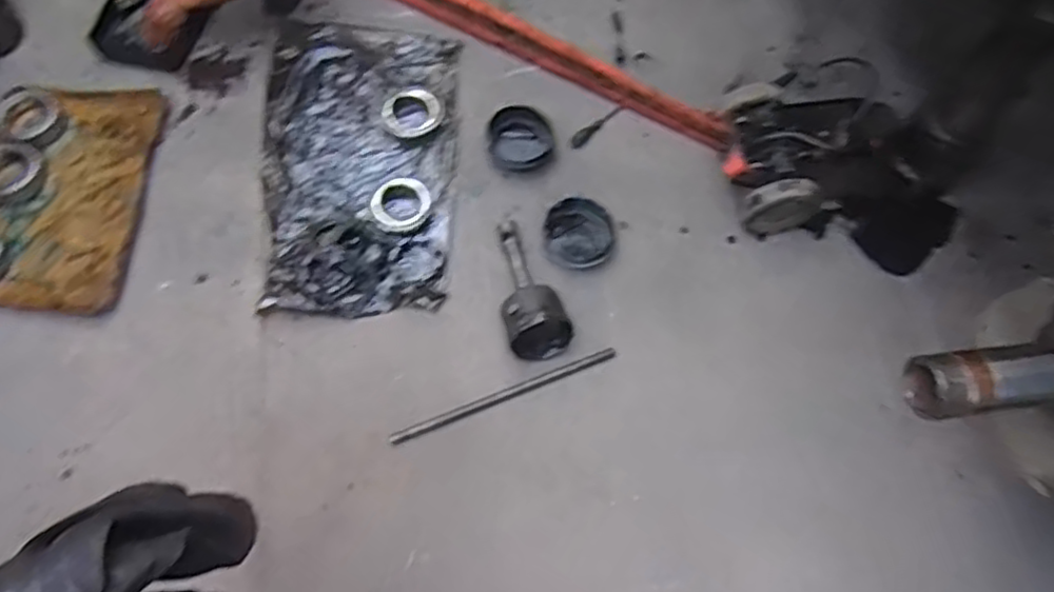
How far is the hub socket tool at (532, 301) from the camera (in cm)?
150.8
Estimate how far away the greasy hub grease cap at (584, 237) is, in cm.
160.1
